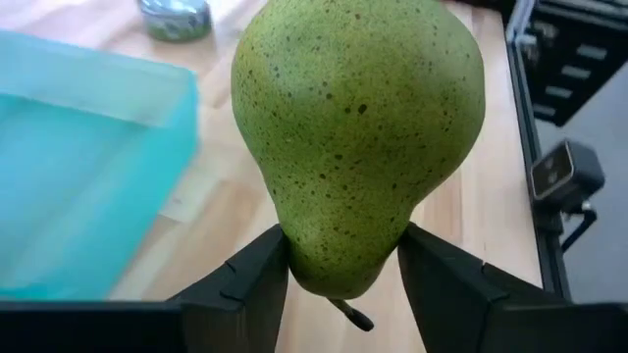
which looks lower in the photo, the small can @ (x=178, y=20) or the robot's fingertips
the robot's fingertips
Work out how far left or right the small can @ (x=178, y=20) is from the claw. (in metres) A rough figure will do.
left: 0.18 m
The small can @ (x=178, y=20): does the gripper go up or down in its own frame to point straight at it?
up
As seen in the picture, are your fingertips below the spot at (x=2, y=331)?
no
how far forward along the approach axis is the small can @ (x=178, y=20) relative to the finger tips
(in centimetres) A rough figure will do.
roughly 32 cm
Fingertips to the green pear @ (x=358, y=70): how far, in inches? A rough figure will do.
roughly 2 in
